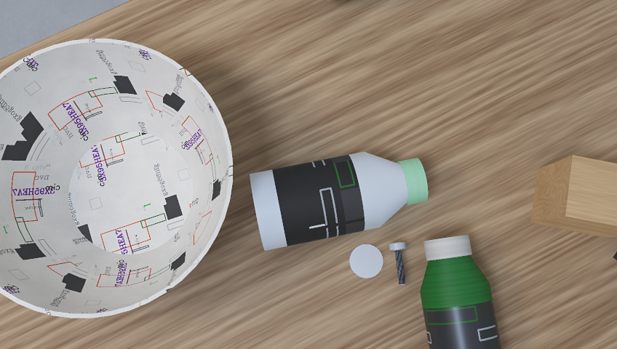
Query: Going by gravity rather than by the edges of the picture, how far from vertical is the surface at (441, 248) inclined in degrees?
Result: 60°
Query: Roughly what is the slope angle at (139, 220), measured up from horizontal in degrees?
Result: 0°
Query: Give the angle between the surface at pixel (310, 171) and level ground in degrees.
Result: 40°
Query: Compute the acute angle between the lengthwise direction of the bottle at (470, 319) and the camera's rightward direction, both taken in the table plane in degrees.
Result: 82°
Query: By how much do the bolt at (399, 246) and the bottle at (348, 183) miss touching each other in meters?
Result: 0.017 m
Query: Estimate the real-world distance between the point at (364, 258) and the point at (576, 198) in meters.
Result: 0.142 m
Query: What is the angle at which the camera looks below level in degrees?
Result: 80°
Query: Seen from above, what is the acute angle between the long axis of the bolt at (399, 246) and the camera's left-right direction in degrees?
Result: 84°
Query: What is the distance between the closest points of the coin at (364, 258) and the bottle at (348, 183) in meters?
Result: 0.016 m
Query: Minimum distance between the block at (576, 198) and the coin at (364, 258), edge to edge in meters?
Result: 0.109 m
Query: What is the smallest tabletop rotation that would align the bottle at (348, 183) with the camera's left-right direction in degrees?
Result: 11°
